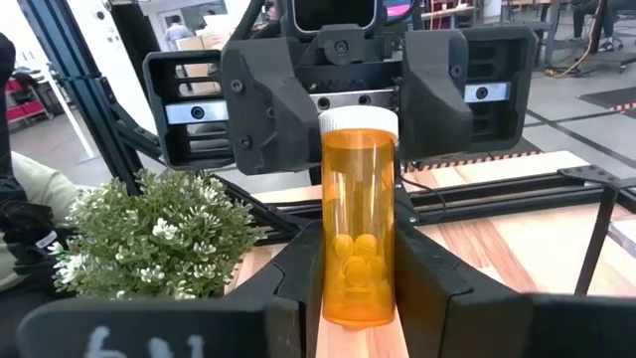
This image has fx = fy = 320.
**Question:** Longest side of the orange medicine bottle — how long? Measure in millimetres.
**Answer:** Approx. 64 millimeters

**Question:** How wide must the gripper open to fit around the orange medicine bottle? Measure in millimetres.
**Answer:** Approx. 21 millimeters

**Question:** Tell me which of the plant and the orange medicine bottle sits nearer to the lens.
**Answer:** The orange medicine bottle

